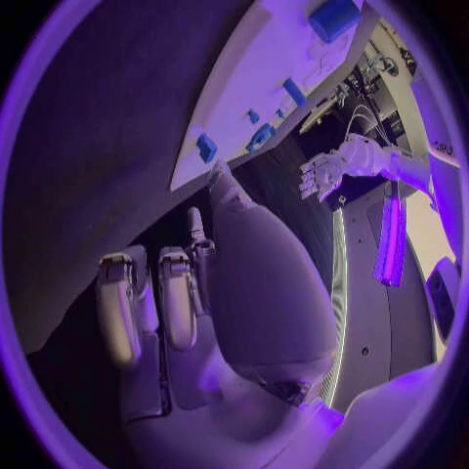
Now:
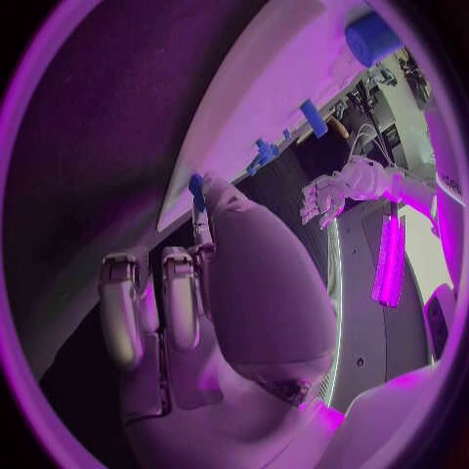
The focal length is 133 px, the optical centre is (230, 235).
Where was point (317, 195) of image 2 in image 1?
[315, 172]
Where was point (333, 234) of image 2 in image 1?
[338, 220]
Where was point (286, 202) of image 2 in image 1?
[289, 189]
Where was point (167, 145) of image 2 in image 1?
[184, 104]
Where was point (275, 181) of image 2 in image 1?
[277, 168]
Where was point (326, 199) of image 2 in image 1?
[324, 175]
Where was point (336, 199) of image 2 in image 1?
[334, 175]
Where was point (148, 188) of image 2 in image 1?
[168, 137]
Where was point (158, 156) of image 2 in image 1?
[178, 112]
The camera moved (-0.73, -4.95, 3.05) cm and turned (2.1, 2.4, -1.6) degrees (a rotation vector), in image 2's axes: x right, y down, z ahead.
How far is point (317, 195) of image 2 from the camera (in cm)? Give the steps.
In image 1: (315, 172)
Lens distortion: too large to triangulate
Depth ≈ 34.6 cm
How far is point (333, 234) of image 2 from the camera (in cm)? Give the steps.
In image 1: (338, 220)
Lens distortion: too large to triangulate
Depth ≈ 197.5 cm
